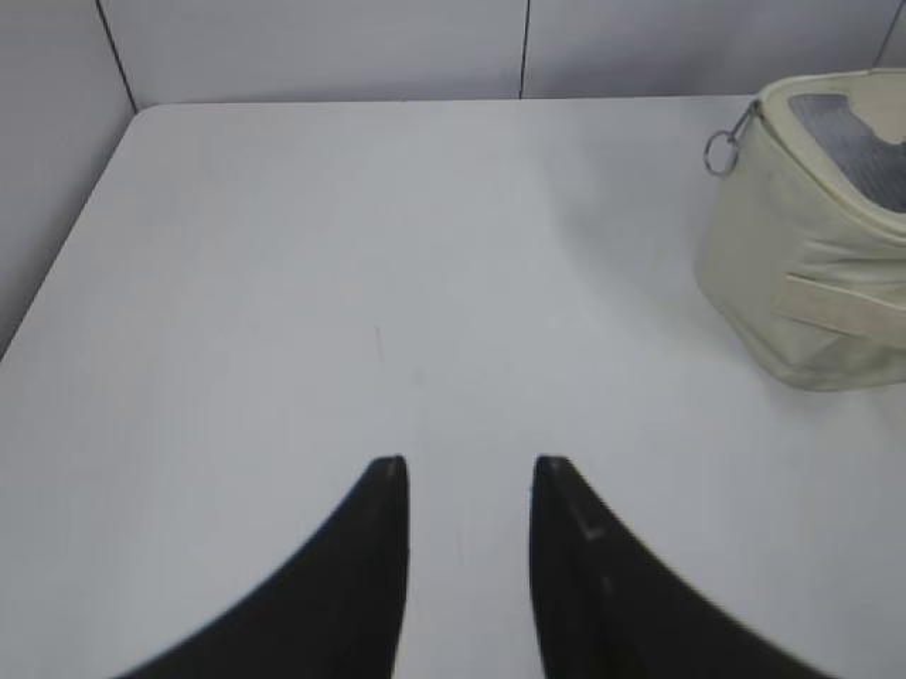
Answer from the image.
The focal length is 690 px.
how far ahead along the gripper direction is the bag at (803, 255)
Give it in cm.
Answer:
29.7 centimeters
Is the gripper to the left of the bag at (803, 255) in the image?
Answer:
yes
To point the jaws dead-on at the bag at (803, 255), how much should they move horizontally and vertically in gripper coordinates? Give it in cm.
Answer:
20.1 centimeters to the right, 4.1 centimeters down
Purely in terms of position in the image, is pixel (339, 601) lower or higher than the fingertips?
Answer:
lower
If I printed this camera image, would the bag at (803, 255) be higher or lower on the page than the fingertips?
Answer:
higher
